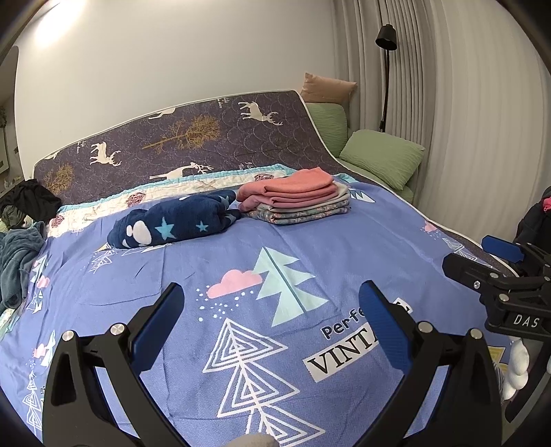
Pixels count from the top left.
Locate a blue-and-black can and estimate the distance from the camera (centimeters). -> I can't tell, because I don't see any blue-and-black can.
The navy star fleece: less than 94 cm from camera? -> Yes
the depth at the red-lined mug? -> I don't see a red-lined mug.
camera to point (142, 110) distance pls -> ~99.7 cm
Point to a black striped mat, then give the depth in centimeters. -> There isn't a black striped mat in this view.
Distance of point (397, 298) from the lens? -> ~27.2 cm
